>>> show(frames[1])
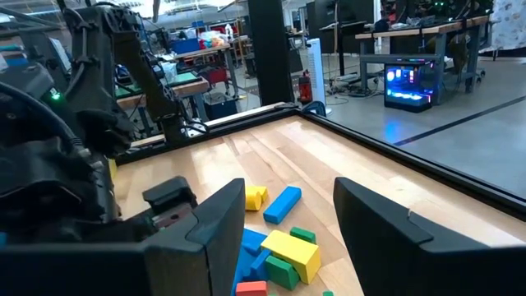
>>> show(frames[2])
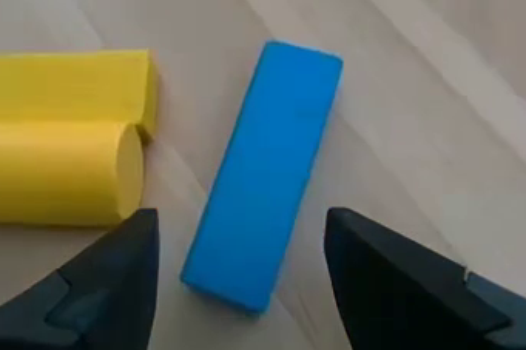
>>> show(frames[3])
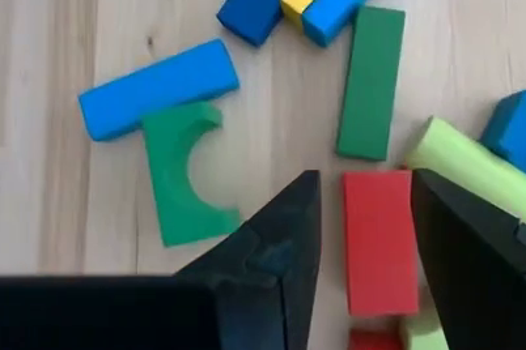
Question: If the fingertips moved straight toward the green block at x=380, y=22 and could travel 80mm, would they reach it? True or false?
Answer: False.

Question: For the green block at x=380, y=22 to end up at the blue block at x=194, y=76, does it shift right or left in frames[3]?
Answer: left

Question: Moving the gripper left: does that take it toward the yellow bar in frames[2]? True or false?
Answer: True.

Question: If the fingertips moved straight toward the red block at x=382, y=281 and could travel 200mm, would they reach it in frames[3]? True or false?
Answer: True.

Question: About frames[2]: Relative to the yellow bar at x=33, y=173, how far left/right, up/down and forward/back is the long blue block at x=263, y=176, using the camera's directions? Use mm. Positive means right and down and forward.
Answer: 63, 1, 5

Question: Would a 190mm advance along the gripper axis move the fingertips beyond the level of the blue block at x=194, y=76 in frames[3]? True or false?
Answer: True.

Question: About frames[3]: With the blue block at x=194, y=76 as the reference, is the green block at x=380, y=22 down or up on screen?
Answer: up

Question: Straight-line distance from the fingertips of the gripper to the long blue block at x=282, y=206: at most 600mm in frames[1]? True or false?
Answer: True.

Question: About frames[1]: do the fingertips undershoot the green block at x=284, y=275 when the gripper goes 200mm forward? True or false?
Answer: False.

